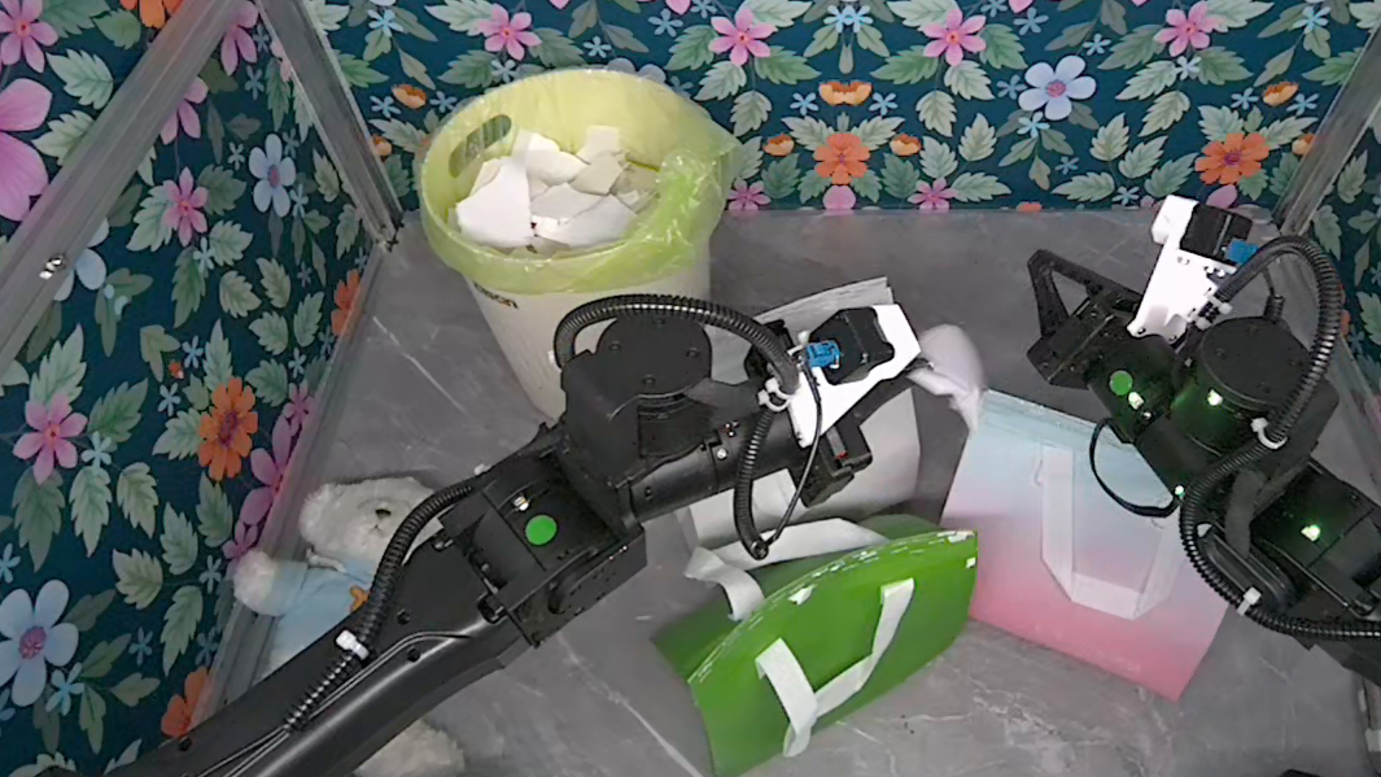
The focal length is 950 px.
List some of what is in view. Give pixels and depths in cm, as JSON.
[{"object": "torn paper pieces in bin", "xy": [589, 195], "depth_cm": 90.7}]
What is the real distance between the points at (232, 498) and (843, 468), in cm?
75.7
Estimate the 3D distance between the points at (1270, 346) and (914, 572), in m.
0.31
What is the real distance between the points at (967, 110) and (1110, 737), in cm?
69.2
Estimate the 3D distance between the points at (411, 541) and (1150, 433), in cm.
41.8
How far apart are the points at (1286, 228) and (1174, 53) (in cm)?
32.8
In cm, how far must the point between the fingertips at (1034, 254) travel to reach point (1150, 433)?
16.3
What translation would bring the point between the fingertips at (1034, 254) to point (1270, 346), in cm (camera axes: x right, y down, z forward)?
8.1, 5.8, -17.5
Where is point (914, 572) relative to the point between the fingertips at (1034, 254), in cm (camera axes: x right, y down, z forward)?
-8.3, 23.4, 2.2
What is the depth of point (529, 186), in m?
0.87
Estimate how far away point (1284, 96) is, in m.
1.14
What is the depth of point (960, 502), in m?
0.80
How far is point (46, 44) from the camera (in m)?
0.72
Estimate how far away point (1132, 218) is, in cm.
123.8
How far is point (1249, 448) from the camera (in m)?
0.49
